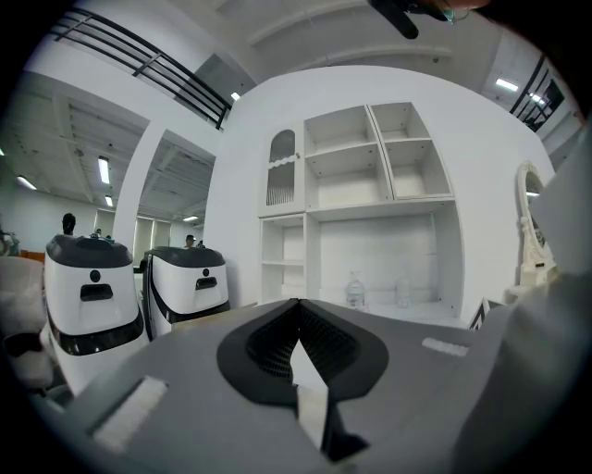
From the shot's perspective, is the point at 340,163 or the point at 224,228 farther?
the point at 224,228

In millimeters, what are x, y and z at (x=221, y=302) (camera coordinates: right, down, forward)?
(-549, 481, 862)

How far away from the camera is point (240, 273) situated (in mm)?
1084

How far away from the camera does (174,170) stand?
1.891 meters

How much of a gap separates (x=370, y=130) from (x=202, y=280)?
1335 mm

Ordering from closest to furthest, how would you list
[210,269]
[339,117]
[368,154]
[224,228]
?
[368,154] → [339,117] → [210,269] → [224,228]

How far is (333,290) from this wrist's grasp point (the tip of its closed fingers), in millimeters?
747

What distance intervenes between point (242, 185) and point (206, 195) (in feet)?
8.741

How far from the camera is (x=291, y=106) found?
1099 millimetres

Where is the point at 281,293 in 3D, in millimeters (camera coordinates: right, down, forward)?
(-114, 388, 882)

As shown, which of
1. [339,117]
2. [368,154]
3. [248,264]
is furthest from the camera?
[248,264]

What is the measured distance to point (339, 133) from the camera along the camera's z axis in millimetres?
825

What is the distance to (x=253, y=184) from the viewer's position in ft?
3.728

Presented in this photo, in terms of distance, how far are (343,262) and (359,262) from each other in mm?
90

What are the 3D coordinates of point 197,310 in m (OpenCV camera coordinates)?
(-0.614, 0.462, 0.677)

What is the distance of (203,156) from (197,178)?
1.020 meters

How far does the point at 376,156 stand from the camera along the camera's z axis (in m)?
0.611

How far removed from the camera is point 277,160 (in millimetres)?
758

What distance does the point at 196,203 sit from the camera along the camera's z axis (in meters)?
3.509

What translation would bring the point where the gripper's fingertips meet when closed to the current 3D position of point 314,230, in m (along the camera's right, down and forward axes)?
(0.074, -0.073, 0.636)

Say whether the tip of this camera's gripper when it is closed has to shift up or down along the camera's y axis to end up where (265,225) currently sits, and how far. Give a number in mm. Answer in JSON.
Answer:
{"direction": "up", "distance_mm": 106}

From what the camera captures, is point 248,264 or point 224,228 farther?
point 224,228

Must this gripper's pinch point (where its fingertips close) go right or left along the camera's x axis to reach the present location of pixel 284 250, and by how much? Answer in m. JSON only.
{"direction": "left", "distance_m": 0.107}

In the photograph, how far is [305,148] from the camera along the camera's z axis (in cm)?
71.1

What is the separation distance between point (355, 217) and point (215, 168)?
1.739m

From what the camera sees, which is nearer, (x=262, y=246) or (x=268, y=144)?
(x=262, y=246)

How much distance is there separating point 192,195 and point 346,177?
3.785 meters
